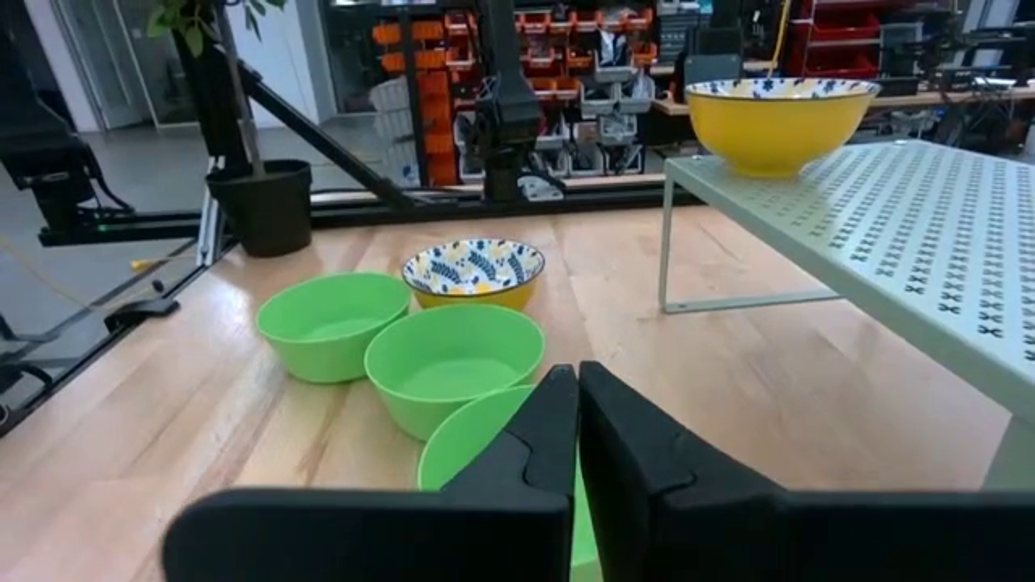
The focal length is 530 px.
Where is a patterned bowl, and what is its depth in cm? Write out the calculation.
Location: (473, 269)
Edge pixels: (403, 272), (539, 274)
Size in pixels = √((539 − 403)² + (274 − 272)²) = 136 px
Real size ≈ 11.8 cm
Distance = focal length × real size ÷ size in pixels = 530 × 11.8 ÷ 136 = 46.0 cm
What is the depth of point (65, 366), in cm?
44.4
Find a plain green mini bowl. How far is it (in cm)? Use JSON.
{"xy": [321, 320], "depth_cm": 46.4}
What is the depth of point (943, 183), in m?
0.326
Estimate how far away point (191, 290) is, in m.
0.569
